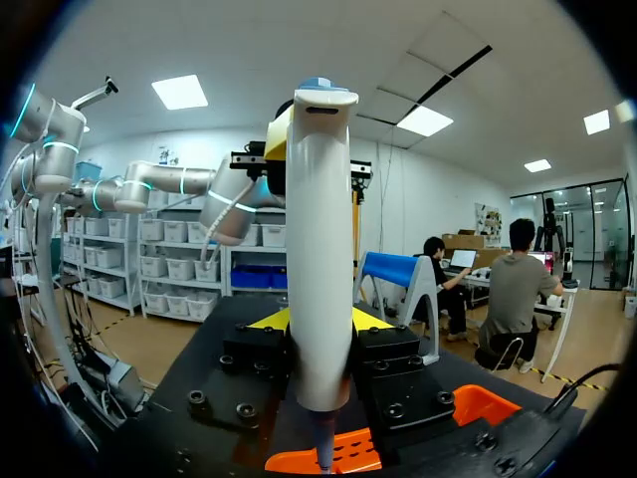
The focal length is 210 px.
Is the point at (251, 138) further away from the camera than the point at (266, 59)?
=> yes
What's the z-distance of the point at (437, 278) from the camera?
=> 1.69 m
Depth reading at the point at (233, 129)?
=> 2.56 m
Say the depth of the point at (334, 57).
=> 1.36 m
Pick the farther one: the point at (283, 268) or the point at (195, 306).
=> the point at (283, 268)
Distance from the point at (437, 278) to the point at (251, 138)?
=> 2.84 m
